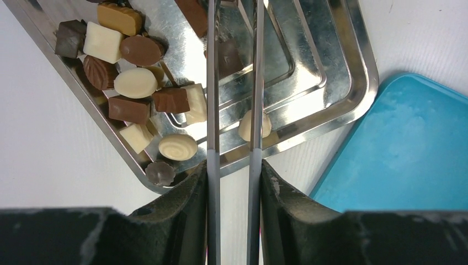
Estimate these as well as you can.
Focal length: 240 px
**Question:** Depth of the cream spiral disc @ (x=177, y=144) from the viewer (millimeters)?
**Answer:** 239 millimeters

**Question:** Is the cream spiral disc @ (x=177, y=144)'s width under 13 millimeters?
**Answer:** No

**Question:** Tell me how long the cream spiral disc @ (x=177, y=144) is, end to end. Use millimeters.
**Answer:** 39 millimeters

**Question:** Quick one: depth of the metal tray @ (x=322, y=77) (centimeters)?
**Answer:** 22.2 centimeters

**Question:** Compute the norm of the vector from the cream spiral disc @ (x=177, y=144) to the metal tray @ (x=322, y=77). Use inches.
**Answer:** 6.1 inches

